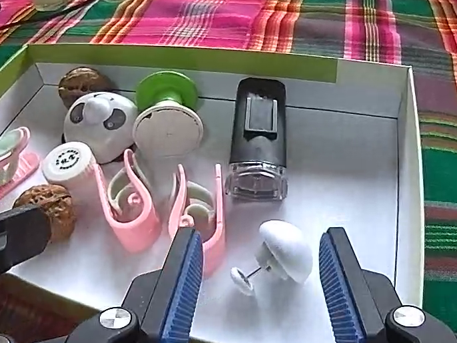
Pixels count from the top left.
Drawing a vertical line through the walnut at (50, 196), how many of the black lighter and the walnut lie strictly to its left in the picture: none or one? None
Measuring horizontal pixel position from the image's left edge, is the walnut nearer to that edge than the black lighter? Yes
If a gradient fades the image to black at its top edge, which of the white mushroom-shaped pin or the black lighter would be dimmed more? The black lighter
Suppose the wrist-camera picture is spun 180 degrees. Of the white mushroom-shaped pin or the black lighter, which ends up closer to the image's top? The white mushroom-shaped pin
